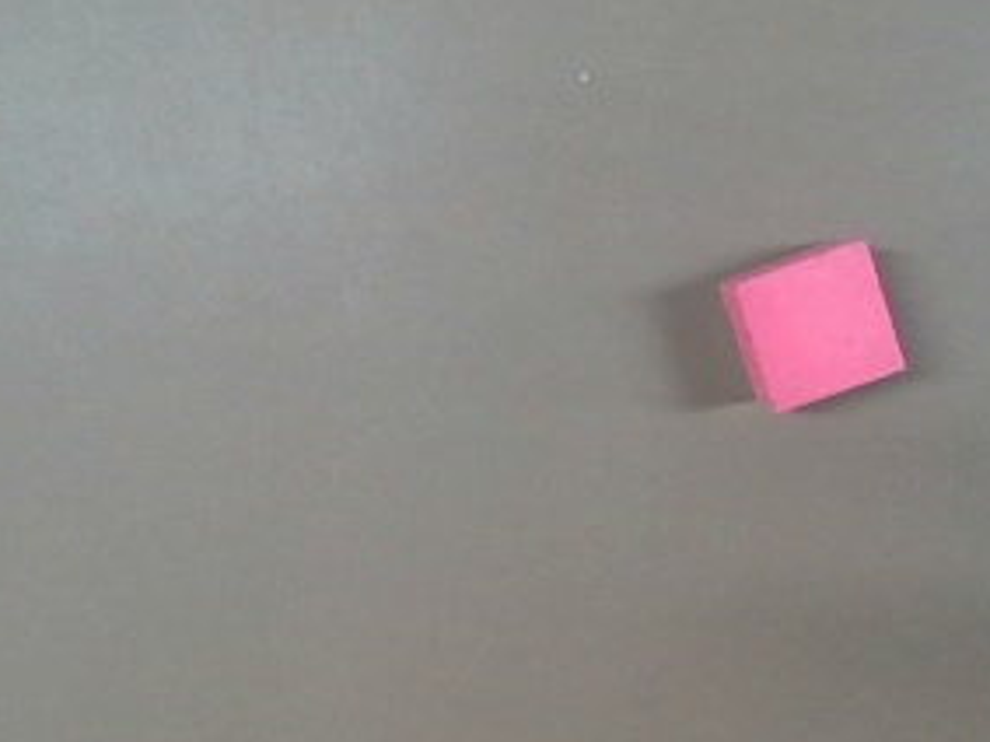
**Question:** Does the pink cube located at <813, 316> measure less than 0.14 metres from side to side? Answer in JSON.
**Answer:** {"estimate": true}

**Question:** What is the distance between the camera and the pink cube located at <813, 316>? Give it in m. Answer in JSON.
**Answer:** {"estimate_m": 0.578}

